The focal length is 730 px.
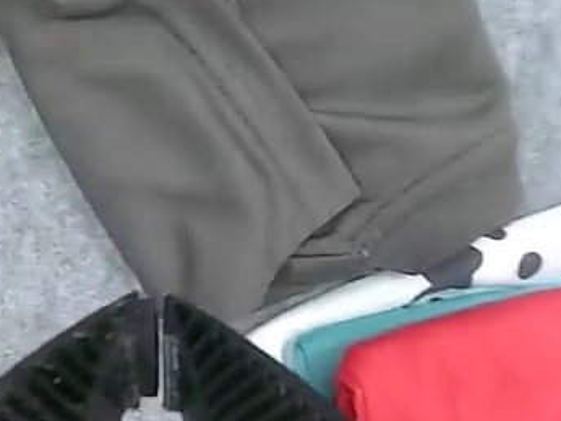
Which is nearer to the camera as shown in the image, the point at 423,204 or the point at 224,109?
the point at 224,109

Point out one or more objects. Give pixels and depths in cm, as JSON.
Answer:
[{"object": "white spotted shirt", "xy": [501, 253], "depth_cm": 26.1}, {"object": "teal shirt", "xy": [315, 355], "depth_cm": 24.0}]

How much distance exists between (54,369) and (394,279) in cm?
16.9

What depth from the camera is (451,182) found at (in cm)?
26.5

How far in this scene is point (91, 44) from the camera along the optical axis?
0.718 ft

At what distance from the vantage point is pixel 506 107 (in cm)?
25.9

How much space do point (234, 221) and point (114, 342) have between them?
135 millimetres

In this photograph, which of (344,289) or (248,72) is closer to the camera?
(248,72)

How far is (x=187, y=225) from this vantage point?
0.25 m

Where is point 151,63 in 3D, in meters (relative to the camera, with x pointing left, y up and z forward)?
(0.040, 0.045, 0.225)

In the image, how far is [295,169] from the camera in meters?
0.25

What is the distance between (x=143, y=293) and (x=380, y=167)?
0.304 feet

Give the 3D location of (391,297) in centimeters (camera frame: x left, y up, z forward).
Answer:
(-3.8, -3.0, 25.8)

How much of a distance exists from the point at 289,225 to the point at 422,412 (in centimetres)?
7.4

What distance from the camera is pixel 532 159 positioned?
26.9 centimetres

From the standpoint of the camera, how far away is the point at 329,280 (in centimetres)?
26.7

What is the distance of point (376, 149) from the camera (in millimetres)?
253
